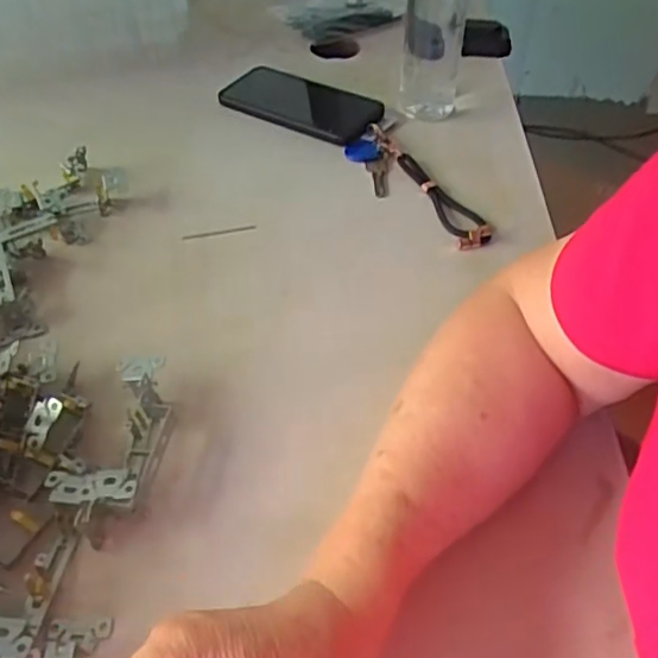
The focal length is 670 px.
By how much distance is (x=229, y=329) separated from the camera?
1.634ft

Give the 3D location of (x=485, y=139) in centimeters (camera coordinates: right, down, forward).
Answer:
(15.9, -19.3, 68.7)

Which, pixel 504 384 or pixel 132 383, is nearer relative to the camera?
pixel 504 384

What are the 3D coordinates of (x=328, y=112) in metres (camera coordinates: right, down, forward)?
(-0.001, -0.233, 0.725)

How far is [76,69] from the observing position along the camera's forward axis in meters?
0.737

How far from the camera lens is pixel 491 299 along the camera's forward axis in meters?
0.407

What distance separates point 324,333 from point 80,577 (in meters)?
0.230

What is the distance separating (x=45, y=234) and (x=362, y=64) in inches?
17.56

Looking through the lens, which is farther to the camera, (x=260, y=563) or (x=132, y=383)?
(x=132, y=383)

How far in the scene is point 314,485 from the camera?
1.328 ft

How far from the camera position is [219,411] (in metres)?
0.447

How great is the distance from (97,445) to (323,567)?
0.647 ft

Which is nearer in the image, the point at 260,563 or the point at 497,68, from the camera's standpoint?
the point at 260,563

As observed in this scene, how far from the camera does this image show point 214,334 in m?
0.495

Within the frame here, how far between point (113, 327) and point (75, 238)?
0.392 feet

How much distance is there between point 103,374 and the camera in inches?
18.15

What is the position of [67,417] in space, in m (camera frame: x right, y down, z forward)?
(-0.171, 0.058, 0.439)

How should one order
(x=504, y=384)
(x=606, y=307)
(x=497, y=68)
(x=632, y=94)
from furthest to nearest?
(x=632, y=94), (x=497, y=68), (x=504, y=384), (x=606, y=307)

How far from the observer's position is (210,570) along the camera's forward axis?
14.90 inches

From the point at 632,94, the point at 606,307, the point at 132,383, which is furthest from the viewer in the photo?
the point at 632,94

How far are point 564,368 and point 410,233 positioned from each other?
221mm

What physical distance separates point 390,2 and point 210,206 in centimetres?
44.4

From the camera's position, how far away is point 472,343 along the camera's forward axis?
1.262ft
